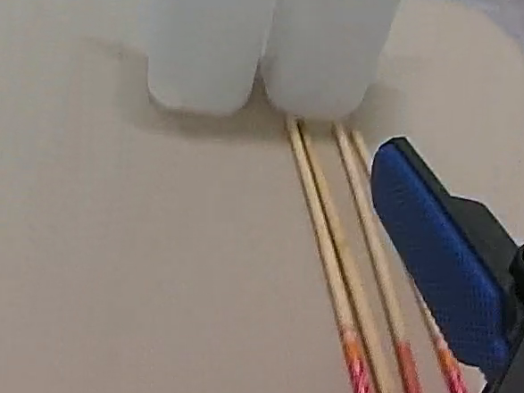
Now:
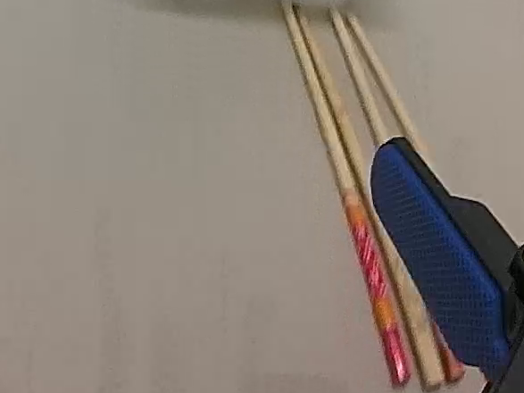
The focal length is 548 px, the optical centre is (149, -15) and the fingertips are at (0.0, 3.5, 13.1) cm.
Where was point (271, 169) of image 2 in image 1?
[273, 304]
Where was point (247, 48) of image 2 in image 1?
[251, 173]
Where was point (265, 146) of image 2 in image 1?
[267, 281]
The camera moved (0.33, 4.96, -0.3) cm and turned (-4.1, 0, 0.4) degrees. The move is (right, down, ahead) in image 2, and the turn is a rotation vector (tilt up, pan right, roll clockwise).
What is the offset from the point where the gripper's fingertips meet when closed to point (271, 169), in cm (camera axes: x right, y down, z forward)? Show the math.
In image 1: (273, 304)
Lens distortion: too large to triangulate
Estimated depth ≈ 23.1 cm
Right of the camera ≈ 5.5 cm
Down from the camera ≈ 8.2 cm
Offset = (right, down, depth) − fingertips = (5.5, 8.2, 23.1) − (0.0, 3.5, 13.1) = (5.5, 4.7, 10.0) cm
Between the fingers? no
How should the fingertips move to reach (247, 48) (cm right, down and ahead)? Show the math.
In image 1: (251, 173)
Lens distortion: too large to triangulate
Estimated depth ≈ 30.5 cm
Right of the camera ≈ 5.6 cm
Down from the camera ≈ 3.6 cm
Offset = (right, down, depth) − fingertips = (5.6, 3.6, 30.5) − (0.0, 3.5, 13.1) = (5.6, 0.1, 17.4) cm
Between the fingers? no
